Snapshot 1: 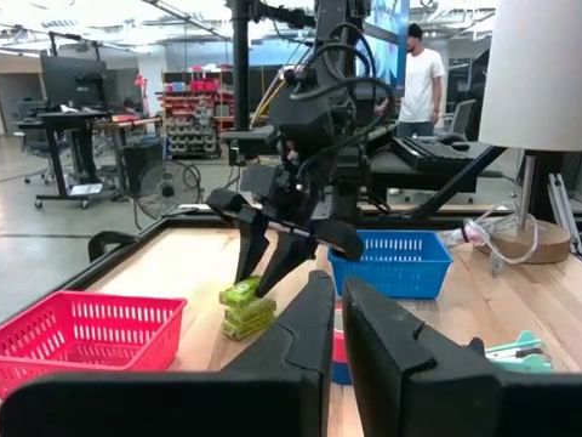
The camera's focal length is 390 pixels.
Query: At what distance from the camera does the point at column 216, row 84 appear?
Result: 4.09 m
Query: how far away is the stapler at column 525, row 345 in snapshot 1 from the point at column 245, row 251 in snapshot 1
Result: 0.30 m
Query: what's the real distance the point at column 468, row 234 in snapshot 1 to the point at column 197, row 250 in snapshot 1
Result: 0.47 m
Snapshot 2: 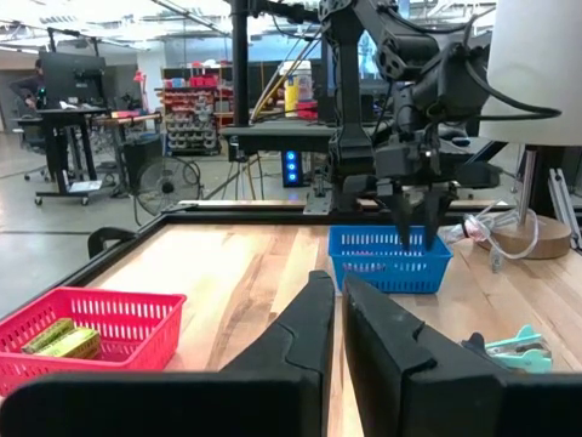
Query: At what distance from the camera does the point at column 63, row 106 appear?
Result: 3.51 m
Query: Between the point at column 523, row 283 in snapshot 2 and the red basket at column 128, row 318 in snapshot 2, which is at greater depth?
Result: the point at column 523, row 283 in snapshot 2
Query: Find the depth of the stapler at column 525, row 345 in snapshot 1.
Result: 0.37 m
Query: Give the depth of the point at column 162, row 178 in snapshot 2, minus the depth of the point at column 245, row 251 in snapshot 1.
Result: 3.06 m
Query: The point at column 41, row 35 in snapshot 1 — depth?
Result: 4.36 m
